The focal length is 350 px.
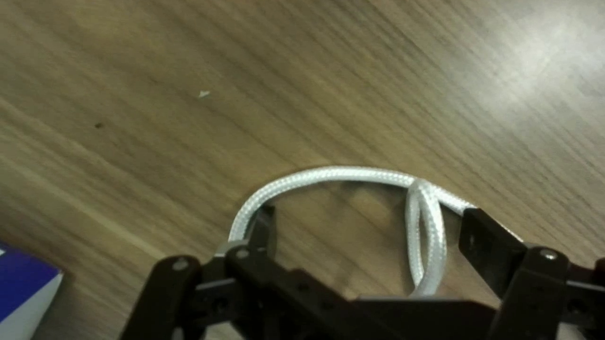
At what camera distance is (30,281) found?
0.468 ft

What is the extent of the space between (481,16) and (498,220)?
0.09 metres

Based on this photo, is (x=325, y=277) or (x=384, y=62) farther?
(x=325, y=277)

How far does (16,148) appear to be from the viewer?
0.471 ft

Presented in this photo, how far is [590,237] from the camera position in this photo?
0.555 feet

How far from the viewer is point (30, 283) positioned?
0.14 m

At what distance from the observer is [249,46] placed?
13.7 centimetres

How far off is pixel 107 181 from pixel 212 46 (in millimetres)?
74

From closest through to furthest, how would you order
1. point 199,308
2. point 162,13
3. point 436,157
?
1. point 199,308
2. point 162,13
3. point 436,157

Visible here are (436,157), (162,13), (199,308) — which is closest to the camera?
(199,308)

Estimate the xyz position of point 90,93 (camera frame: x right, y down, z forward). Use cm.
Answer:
(-8.6, -3.2, 13.9)

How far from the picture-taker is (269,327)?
0.10m

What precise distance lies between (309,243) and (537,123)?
114 mm

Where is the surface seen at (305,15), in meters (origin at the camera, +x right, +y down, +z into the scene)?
(0.000, -0.061, 0.135)

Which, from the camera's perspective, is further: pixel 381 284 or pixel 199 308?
pixel 381 284

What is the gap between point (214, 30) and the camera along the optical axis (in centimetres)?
13.5

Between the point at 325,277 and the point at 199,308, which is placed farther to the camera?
the point at 325,277

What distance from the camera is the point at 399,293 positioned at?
0.17 meters

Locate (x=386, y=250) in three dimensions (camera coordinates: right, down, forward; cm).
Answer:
(4.0, 3.7, 16.6)

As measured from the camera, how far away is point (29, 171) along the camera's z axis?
0.481ft

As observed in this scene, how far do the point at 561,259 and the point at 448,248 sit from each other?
0.06 m

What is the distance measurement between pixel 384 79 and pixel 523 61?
0.193ft

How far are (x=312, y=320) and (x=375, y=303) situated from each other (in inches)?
0.88
